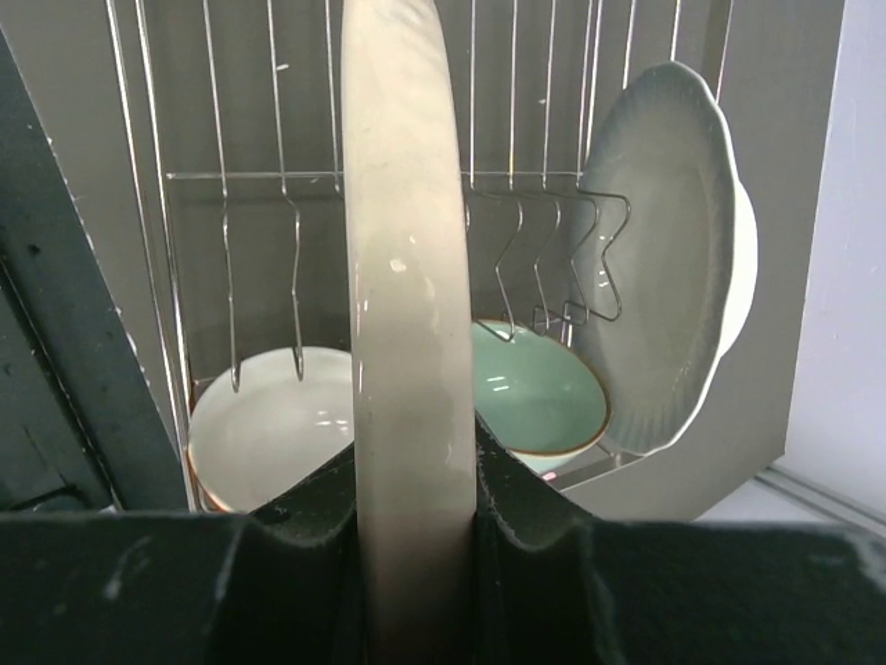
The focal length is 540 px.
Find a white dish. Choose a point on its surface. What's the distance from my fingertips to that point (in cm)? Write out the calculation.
Where the fingertips would meet: at (429, 411), depth ≈ 14.9 cm
White dish: at (407, 248), depth ≈ 7.6 cm
Ahead = object depth - fingertip depth = 7.6 - 14.9 = -7.3 cm
Right of the fingertips ≈ -0.1 cm
Down from the fingertips ≈ -3.2 cm
Straight-line distance = sqrt(ahead^2 + right^2 + down^2) = sqrt((-7.3)^2 + (-0.1)^2 + (-3.2)^2) = 8.0 cm
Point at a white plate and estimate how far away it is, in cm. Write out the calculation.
Pixel: (684, 252)
Opposite edges: (659, 449), (676, 63)
Apparent size = sqrt((676 - 659)^2 + (449 - 63)^2) = 386 px
Actual size ≈ 18.5 cm
Depth = focal length * actual size / apparent size = 540 * 18.5 / 386 = 25.9 cm
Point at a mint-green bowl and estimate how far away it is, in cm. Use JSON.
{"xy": [540, 398], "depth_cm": 37.1}
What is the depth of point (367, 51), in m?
0.082
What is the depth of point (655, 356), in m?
0.305
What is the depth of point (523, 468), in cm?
9.6
